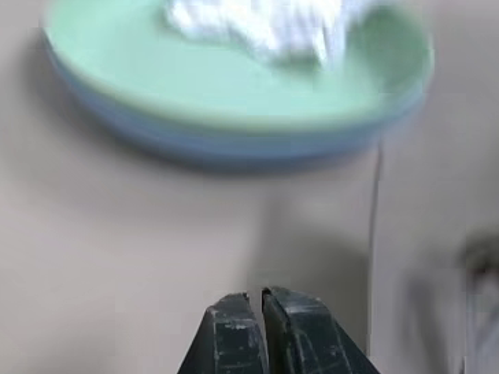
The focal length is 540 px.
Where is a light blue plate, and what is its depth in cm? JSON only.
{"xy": [217, 145], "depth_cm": 20.3}
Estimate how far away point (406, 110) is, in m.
0.221
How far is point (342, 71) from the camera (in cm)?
27.5
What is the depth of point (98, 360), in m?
0.165
